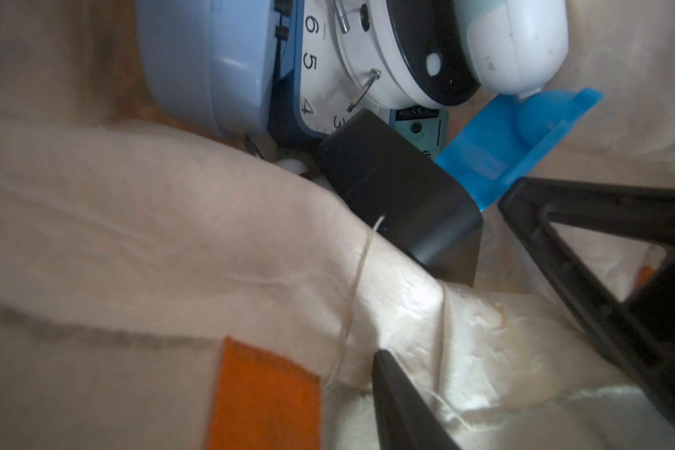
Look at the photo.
Query: Rebuilding this photo as paper cutout layers, should the clock dial at x=328, y=89 be placed behind the orange strap at x=266, y=411?
[A] no
[B] yes
Result: [B] yes
Query: Does the clock dial at x=328, y=89 fail to be farther from the camera than the orange strap at x=266, y=411?
[A] yes
[B] no
Result: [B] no
